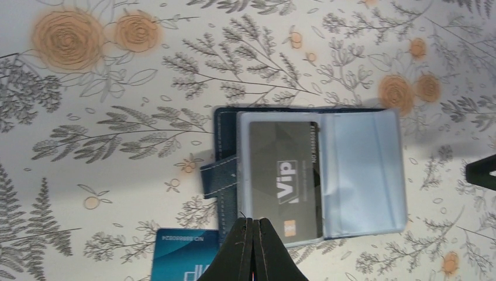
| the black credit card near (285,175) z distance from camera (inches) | 7 |
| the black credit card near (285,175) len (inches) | 3 |
